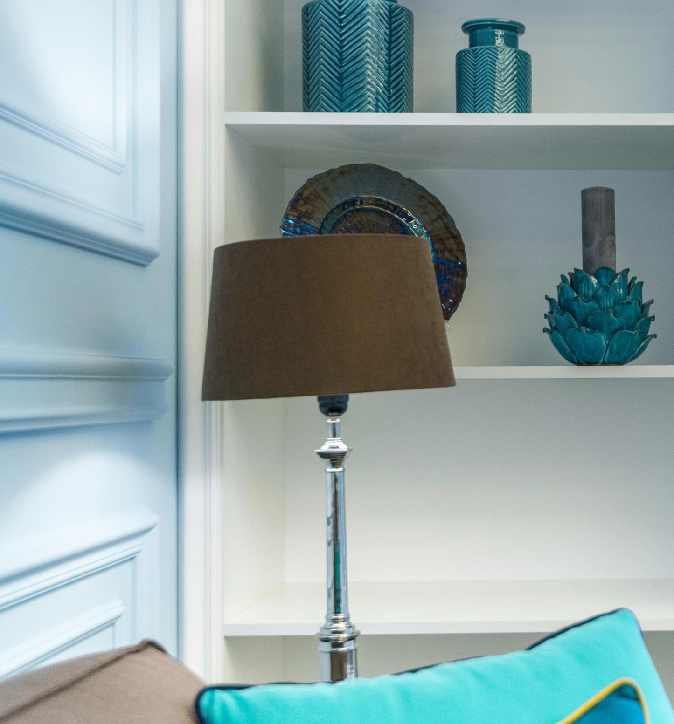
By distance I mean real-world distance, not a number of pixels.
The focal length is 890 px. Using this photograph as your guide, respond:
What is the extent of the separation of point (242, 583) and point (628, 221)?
112 cm

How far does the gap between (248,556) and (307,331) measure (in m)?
0.75

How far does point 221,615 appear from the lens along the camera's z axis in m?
1.54

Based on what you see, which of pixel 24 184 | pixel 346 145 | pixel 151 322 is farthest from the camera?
pixel 346 145

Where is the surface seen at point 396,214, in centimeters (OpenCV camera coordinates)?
(12, -29, 179)

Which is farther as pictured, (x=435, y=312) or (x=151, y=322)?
(x=151, y=322)

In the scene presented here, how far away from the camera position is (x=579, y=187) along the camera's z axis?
1.95 metres

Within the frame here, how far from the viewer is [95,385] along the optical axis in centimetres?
118

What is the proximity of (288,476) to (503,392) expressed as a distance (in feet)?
1.67

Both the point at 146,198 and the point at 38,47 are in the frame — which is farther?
the point at 146,198

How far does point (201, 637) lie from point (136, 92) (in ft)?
2.94

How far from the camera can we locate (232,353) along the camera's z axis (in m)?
1.14

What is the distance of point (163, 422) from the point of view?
1.48 metres

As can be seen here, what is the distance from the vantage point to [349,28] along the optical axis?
1.64 meters

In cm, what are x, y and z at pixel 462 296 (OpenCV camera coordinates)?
(27, -14, 193)

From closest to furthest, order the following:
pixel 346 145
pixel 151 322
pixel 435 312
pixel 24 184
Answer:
pixel 24 184, pixel 435 312, pixel 151 322, pixel 346 145

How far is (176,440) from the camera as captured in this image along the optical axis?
5.04 ft

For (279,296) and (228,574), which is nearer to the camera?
(279,296)

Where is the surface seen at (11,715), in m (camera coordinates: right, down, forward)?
(-0.22, 0.24, 0.61)

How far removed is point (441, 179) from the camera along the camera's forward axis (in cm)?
196

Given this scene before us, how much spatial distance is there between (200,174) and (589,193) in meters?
0.72

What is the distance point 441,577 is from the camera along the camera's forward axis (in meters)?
1.94

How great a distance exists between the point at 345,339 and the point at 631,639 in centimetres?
48
